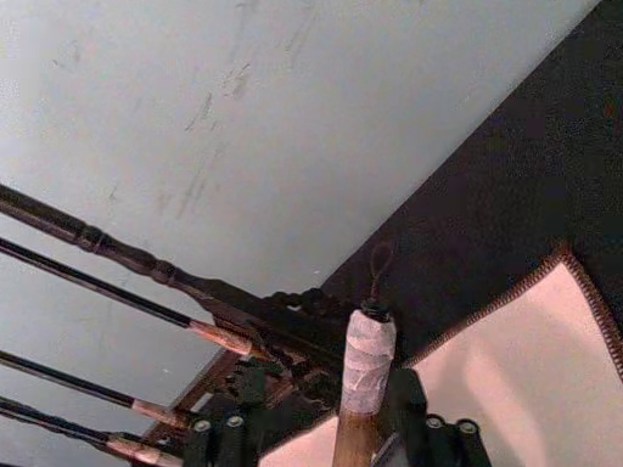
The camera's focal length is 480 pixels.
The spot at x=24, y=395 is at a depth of 72.0 cm.
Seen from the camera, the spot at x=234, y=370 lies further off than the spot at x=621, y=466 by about 14.8 cm.
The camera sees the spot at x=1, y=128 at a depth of 39.1 cm.
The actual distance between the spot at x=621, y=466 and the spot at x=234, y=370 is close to 21.9 cm.
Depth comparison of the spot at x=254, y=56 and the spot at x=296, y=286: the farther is the spot at x=296, y=286.
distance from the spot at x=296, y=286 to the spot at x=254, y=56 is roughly 24.6 cm
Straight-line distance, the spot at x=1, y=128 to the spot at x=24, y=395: 50.3 cm.
